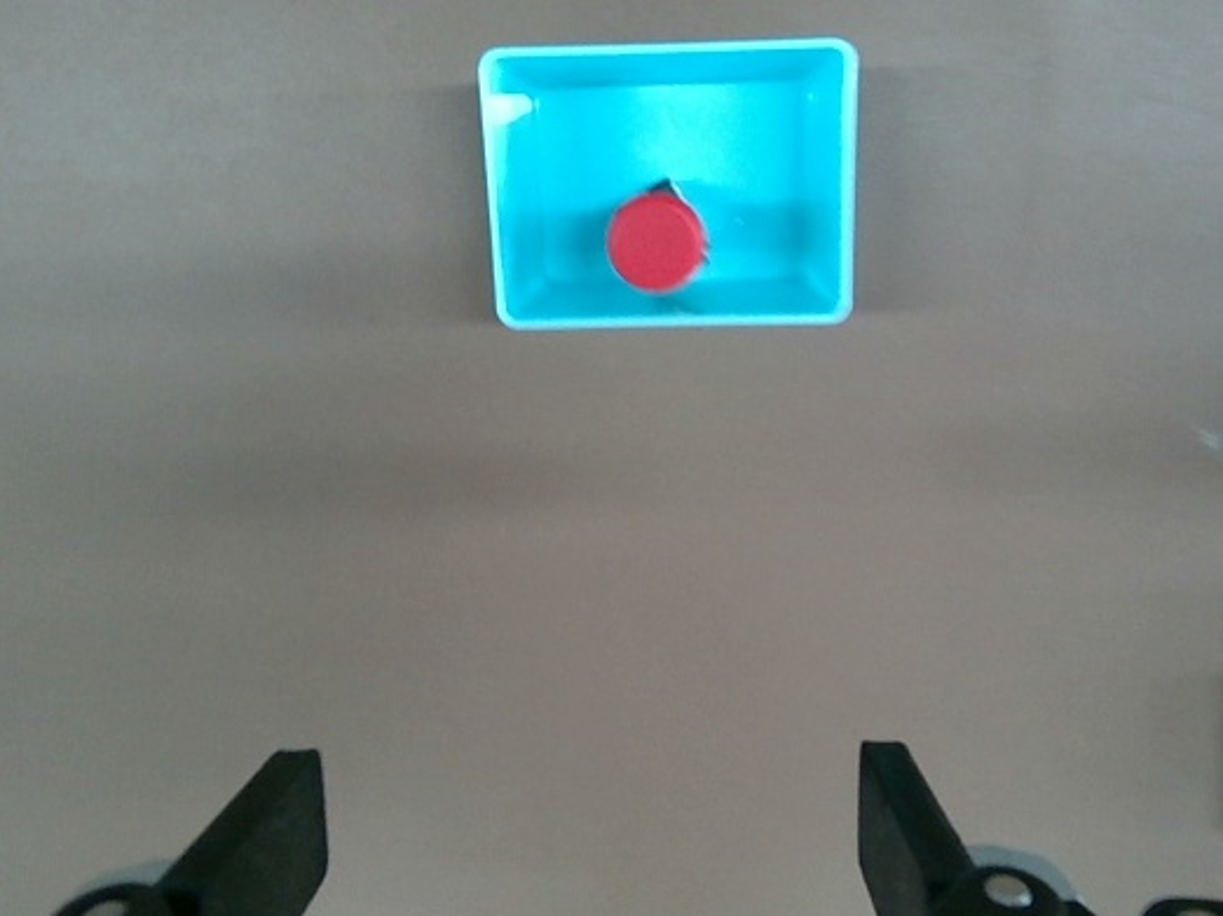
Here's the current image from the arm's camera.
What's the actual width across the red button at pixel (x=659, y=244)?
The real-world width of the red button at pixel (x=659, y=244) is close to 38 mm.
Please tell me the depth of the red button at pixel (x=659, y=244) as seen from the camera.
The red button at pixel (x=659, y=244) has a depth from the camera of 355 mm.
